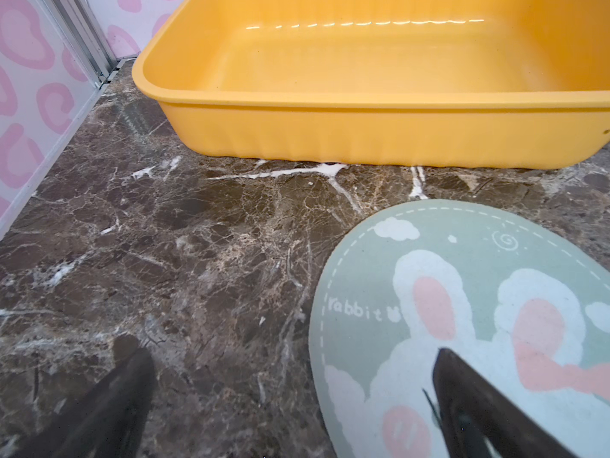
Input: Determine the axial distance between the fingertips and the sage-green coaster at [513, 299].
Output: 59 mm
Input: how far left-right is the sage-green coaster at [513, 299] relative to the hand
Output: 125 mm to the right
